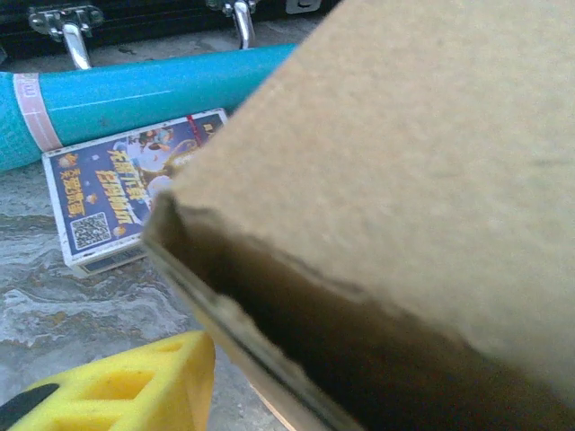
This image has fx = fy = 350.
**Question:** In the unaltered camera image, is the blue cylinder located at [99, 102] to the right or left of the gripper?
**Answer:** left

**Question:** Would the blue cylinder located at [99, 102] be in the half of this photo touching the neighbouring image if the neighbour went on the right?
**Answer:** no

